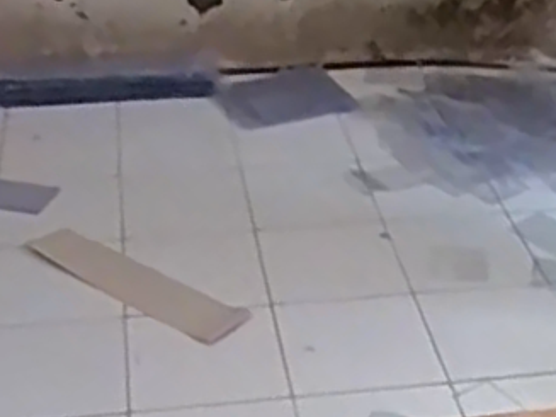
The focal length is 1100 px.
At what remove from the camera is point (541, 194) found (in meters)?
2.66

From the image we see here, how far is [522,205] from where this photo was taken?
2.64 metres

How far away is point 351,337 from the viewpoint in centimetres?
217.0

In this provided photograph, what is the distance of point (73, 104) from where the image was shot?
9.608 ft

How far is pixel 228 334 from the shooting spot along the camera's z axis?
7.078 ft

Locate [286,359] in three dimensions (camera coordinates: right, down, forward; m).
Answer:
(0.016, 0.287, 2.074)

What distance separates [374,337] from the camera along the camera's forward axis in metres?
2.17

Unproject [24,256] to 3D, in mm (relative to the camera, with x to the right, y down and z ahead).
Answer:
(-512, 98, 2247)

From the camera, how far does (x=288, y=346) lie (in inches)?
84.00

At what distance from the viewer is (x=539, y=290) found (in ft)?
7.67

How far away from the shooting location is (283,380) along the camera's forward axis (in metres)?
2.03
